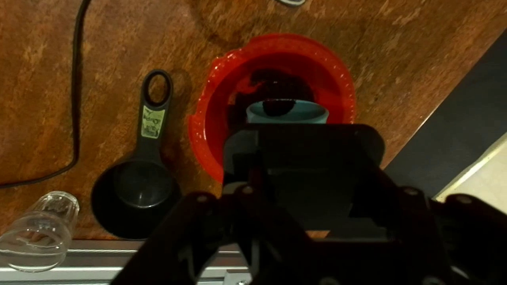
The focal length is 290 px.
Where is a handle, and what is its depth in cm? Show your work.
Pixel: (153, 111)
Edges: (139, 112), (166, 117)
Span in pixels = sqrt((166 - 139)^2 + (117 - 112)^2) = 27 px
Actual span: about 2.1 cm
Depth = focal length * actual span / span in pixels = 290 * 2.1 / 27 = 22.6 cm
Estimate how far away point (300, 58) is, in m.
0.24
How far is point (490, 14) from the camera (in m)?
0.29
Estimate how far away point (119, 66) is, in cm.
24.8
